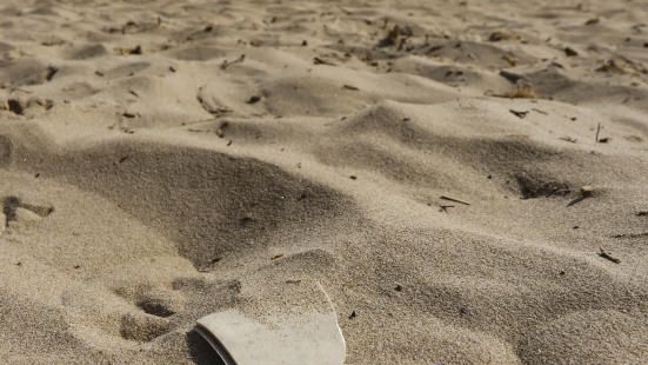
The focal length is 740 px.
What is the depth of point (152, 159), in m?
0.496
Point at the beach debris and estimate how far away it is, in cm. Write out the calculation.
Pixel: (276, 343)
Opposite edges: (209, 345), (343, 340)
Size in pixels = √((343 - 209)² + (345 - 340)²) = 134 px
True size ≈ 6.8 cm
Depth = focal length · true size / size in pixels = 740 · 6.8 / 134 = 37.6 cm
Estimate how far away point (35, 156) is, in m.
0.506
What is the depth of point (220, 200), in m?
0.469
